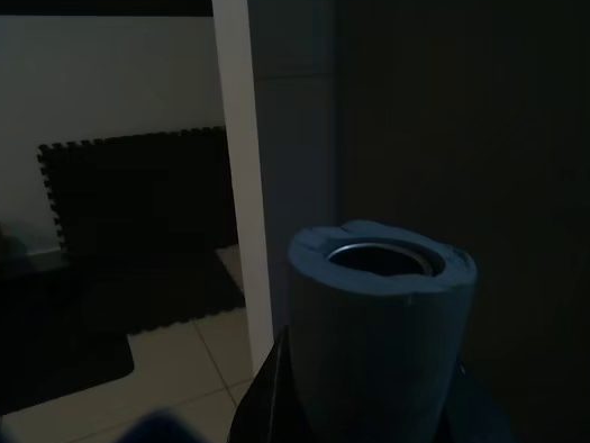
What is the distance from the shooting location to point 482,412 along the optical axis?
65 millimetres

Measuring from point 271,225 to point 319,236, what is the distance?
2.101 ft

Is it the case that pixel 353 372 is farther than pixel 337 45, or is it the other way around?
pixel 337 45

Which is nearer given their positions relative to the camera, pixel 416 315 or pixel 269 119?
pixel 416 315

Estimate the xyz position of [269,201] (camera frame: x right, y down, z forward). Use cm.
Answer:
(-3.9, -3.0, 70.0)

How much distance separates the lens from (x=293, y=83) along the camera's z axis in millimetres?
654

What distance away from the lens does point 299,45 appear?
0.638 meters

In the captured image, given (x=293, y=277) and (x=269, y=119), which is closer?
(x=293, y=277)

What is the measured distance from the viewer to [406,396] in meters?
0.060

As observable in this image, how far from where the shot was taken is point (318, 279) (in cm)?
6.1

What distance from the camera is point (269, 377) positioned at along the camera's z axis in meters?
0.073

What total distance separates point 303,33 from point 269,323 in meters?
0.467

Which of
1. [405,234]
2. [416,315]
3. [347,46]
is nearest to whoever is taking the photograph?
[416,315]

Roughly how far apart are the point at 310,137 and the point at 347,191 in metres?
0.099

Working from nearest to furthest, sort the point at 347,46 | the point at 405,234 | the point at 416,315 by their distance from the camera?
the point at 416,315, the point at 405,234, the point at 347,46

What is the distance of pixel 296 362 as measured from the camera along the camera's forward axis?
0.226ft

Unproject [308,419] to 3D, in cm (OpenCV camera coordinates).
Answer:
(0.2, 3.0, 6.8)

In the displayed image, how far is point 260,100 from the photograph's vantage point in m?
0.646

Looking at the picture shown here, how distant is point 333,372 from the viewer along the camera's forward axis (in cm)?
6.2

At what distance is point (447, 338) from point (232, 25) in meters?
0.689

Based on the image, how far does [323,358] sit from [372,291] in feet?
0.045

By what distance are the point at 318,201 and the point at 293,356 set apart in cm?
65.9

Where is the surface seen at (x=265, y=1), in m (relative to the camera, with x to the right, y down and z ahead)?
(-0.038, -0.288, 0.605)
